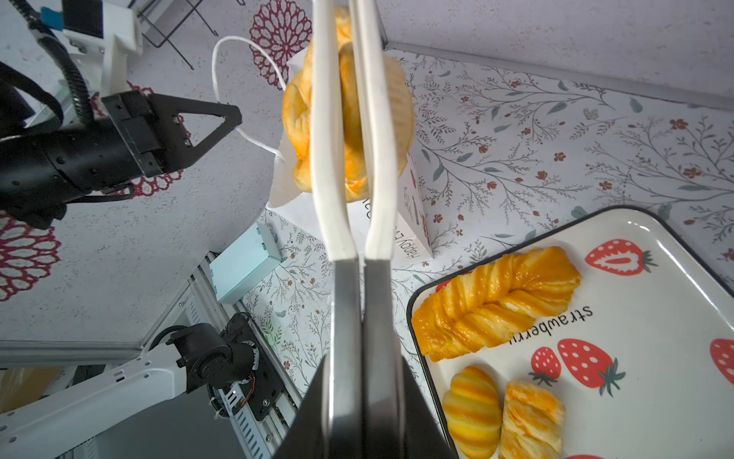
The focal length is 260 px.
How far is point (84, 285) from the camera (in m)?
0.534
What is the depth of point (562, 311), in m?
0.325
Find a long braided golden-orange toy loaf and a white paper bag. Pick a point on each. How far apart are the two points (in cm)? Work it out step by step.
Long braided golden-orange toy loaf: at (490, 303), depth: about 36.4 cm
White paper bag: at (289, 201), depth: about 26.5 cm
Gap in the image plane: about 28.7 cm
Depth gap = 36.4 - 26.5 = 9.9 cm
Straight-line distance = sqrt(gap in the image plane^2 + depth gap^2) = sqrt(28.7^2 + 9.9^2) = 30.4 cm
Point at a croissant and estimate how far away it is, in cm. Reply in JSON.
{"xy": [533, 418], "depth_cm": 28.0}
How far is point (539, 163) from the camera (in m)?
0.428
